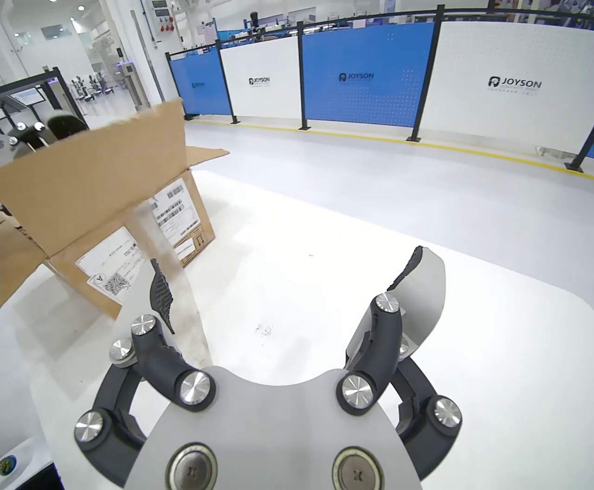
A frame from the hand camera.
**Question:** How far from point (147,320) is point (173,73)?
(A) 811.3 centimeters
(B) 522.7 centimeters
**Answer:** B

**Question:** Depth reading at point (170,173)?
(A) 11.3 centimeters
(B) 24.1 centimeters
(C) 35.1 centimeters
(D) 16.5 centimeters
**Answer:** C

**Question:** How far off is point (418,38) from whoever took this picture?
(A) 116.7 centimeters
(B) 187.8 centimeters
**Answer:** B

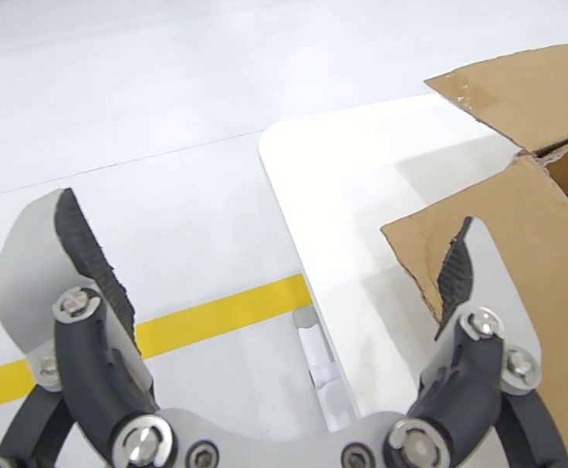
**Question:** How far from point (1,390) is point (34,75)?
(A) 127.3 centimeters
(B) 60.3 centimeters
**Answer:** A

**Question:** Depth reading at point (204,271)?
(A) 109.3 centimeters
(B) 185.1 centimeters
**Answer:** A

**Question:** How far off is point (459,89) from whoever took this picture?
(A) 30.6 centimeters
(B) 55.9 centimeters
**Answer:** A

